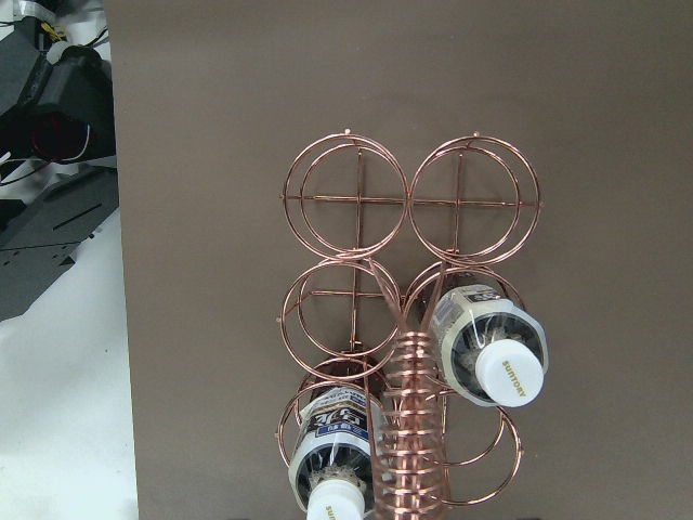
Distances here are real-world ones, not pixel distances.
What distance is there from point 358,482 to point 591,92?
36.9cm

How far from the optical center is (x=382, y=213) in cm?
46.2

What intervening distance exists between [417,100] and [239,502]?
0.425 meters

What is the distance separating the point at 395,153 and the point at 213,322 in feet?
0.775

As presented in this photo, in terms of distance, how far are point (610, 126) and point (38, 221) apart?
51.5 centimetres

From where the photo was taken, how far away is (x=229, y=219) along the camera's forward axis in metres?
0.477

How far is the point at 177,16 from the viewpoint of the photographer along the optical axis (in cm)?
46.2

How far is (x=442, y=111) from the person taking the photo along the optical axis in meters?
0.447

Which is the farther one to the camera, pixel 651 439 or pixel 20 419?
pixel 20 419

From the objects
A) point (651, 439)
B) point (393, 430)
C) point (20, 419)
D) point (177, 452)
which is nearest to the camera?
point (393, 430)

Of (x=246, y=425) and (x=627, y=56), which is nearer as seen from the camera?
(x=627, y=56)

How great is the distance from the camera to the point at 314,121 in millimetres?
460

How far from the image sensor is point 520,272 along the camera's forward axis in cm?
45.4

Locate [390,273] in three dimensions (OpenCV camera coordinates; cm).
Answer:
(4.0, 1.0, 46.3)

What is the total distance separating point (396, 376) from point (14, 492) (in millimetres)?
619

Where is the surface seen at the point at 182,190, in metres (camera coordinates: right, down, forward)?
(-0.156, -0.069, 0.479)

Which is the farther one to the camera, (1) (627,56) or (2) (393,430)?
(1) (627,56)

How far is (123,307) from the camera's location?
1.971 ft

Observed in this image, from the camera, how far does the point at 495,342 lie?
10.55 inches

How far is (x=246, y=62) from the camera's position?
46.0 centimetres

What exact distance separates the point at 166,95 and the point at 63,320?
1.049 ft

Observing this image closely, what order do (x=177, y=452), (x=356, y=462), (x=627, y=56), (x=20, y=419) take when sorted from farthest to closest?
(x=20, y=419)
(x=177, y=452)
(x=627, y=56)
(x=356, y=462)

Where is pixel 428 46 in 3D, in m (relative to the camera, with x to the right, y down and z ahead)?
(0.071, -0.190, 0.442)
